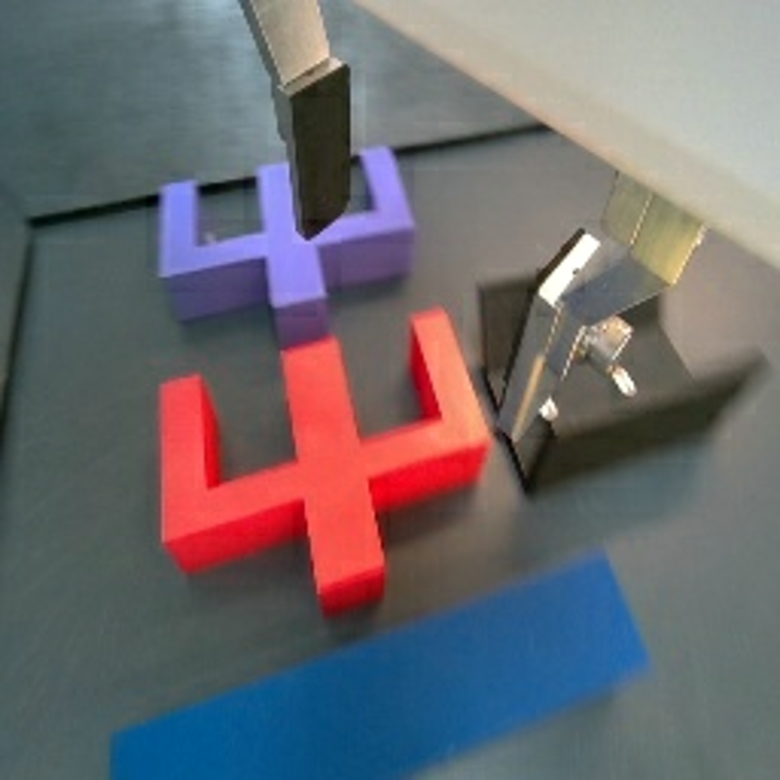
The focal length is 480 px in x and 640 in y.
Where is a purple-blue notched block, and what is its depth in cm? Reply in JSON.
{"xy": [275, 266], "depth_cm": 28.3}
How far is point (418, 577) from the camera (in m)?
0.23
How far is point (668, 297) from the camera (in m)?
0.32
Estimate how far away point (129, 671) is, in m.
0.21
